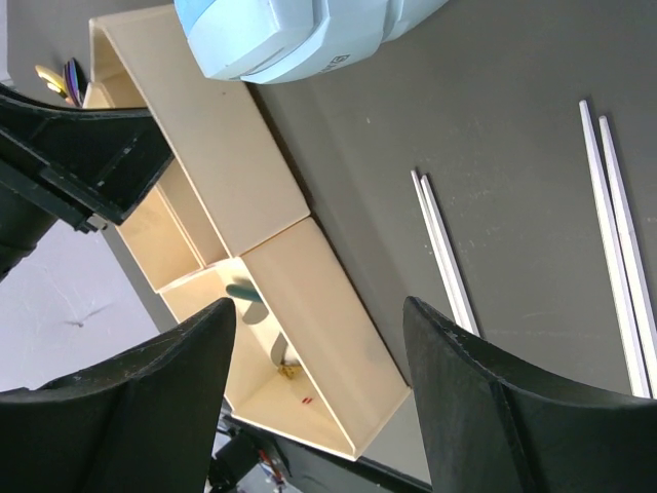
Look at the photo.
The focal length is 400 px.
<question>From the camera, how far is the surface at (118,131) (mm)? No need to be exact. Leave out the unit.</question>
<answer>240</answer>
<question>Please tell me the depth of the surface at (305,261) as seen from the camera. [mm] No need to be exact. Leave out the unit.</question>
<answer>294</answer>
<question>Is the surface at (63,342) in excess of 1400 millimetres from the lens? Yes or no?</question>
<answer>No</answer>
<question>Which of the two, the surface at (514,257) or the surface at (343,228), is further from the camera?</question>
<answer>surface at (343,228)</answer>
<question>camera to the surface at (349,213) distance pls
[mm] No need to be exact. Leave out the unit.</question>
<answer>285</answer>
<question>please estimate depth for the surface at (348,179)
[mm] No need to be exact. Leave out the unit.</question>
<answer>270</answer>
<question>Distance of the surface at (343,228) relative to the surface at (305,261) (mm)? No need to be exact. Leave out the unit.</question>
<answer>37</answer>
